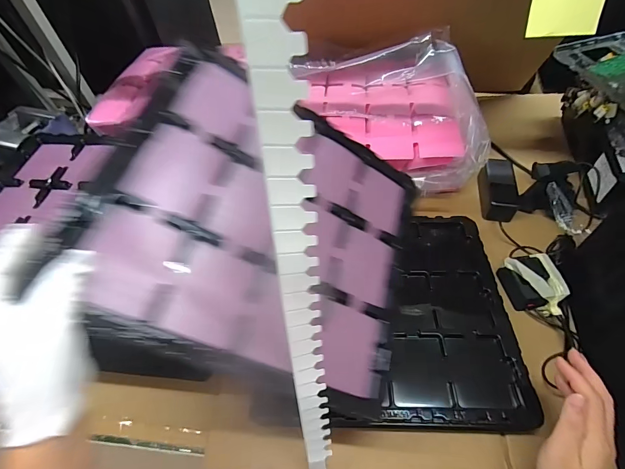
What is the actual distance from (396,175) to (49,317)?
0.442 meters

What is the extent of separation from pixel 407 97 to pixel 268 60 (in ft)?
1.825

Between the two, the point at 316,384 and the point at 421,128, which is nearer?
the point at 316,384

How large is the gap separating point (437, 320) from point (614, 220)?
286mm

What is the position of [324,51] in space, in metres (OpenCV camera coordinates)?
(0.032, -0.473, 0.861)

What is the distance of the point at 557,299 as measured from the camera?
20.01 inches

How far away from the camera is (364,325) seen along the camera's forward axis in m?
0.403

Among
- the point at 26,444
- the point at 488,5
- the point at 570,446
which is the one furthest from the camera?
the point at 488,5

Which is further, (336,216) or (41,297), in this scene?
(336,216)

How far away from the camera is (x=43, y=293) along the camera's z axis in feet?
0.853

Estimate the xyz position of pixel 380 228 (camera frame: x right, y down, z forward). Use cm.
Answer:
(9.3, -0.8, 45.6)

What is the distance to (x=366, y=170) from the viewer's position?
18.78 inches

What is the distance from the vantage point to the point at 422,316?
50.6 cm

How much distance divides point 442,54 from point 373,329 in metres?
0.549

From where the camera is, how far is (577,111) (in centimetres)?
67.0

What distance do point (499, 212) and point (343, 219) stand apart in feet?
1.218

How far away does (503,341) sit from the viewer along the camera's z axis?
1.556 ft

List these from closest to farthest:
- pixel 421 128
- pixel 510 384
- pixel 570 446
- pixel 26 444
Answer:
1. pixel 26 444
2. pixel 570 446
3. pixel 510 384
4. pixel 421 128

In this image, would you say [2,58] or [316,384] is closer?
[316,384]

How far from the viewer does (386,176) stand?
19.52 inches

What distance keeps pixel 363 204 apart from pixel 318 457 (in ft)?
1.026

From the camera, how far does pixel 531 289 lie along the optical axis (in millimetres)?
512

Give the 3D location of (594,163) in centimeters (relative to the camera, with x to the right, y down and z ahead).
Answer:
(54.4, -13.6, 64.2)
